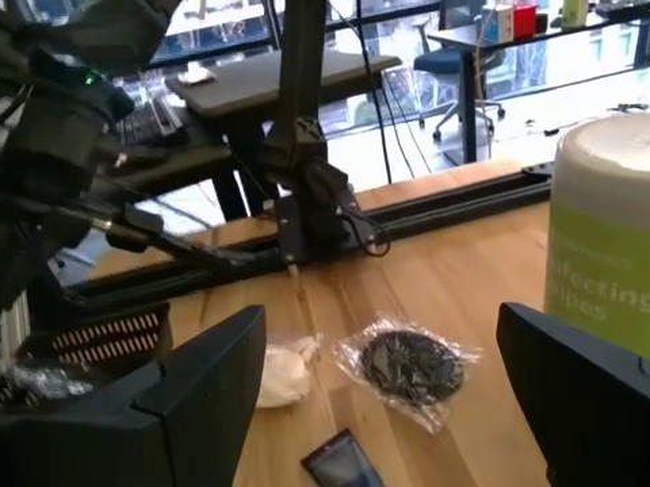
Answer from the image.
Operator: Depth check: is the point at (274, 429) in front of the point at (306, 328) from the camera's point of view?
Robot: Yes
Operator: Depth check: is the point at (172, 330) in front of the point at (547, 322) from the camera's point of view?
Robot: No
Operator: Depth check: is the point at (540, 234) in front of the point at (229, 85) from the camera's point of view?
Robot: Yes
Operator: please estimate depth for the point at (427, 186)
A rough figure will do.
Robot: Approx. 28 inches
